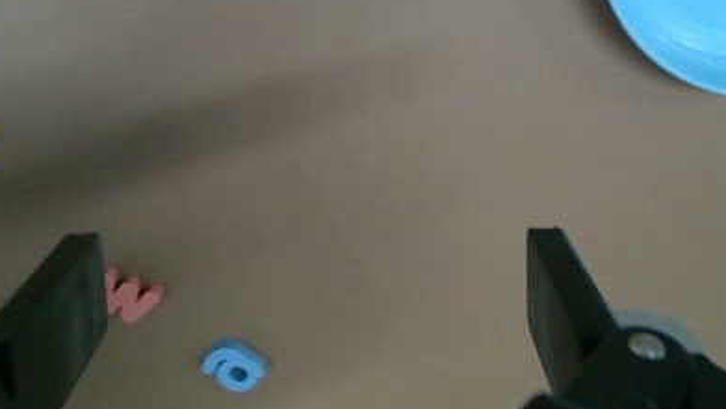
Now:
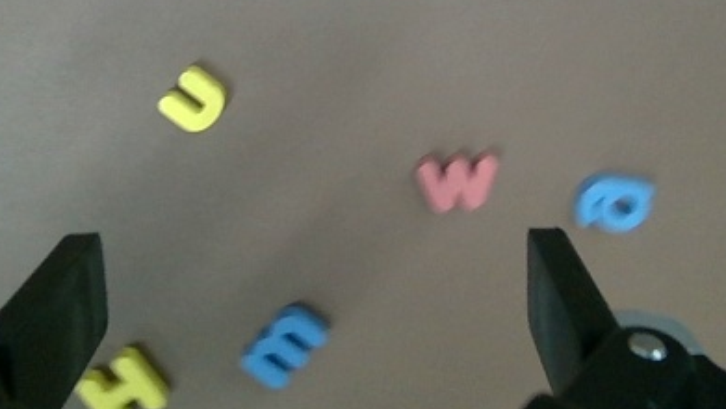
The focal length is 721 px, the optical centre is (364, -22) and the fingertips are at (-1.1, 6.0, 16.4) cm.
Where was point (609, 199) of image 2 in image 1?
[230, 364]
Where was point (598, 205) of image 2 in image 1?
[220, 366]
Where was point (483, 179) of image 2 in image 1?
[144, 306]
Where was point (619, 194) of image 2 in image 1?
[238, 361]
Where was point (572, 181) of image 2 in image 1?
[211, 338]
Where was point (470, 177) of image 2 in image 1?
[136, 300]
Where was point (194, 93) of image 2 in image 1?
out of view
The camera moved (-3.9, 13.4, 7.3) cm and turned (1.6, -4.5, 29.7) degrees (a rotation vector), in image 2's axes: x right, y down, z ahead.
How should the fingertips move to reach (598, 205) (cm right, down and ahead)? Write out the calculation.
Same point in image 1: (220, 366)
Lens distortion: small
Without the rotation = (220, 366) rotated by (-1.6, 4.5, -29.7) degrees = (492, 397)
Shift in y = 397 − 205 = 192 px
Pixels from centre = 397 − (-22) = 419 px
Depth = (focal length × move down − pixels from centre × move ahead) / shift = (721 × 13.4 − 419 × 7.3) / 192 = (9661.4 − 3058.7) / 192 = 6602.7 / 192 = 34.4 cm
Right of the camera ≈ 11.3 cm
Down from the camera ≈ 10.9 cm
From the fingertips = (right, down, depth) − fingertips = (11.3, 10.9, 34.4) − (-1.1, 6.0, 16.4) = (12.4, 4.9, 18.0) cm
Is that point where the fingertips would close? no
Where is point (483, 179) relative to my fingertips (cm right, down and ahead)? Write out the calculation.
Same point in image 1: (144, 306)
Lens distortion: small
Without the rotation = (144, 306) rotated by (-1.6, 4.5, -29.7) degrees = (395, 378)
Shift in y = 378 − 179 = 199 px
Pixels from centre = 378 − (-22) = 400 px
Depth = (focal length × move down − pixels from centre × move ahead) / shift = (721 × 13.4 − 400 × 7.3) / 199 = (9661.4 − 2920) / 199 = 6741.4 / 199 = 33.9 cm
Right of the camera = (x − centre x) × depth / focal length = (483 − 364) × 33.9 / 721 = 5.6 cm
Down from the camera = (y − centre y) × depth / focal length = (179 − (-22)) × 33.9 / 721 = 9.5 cm
From the fingertips = (right, down, depth) − fingertips = (5.6, 9.5, 33.9) − (-1.1, 6.0, 16.4) = (6.7, 3.5, 17.5) cm
Is that point where the fingertips would close? no
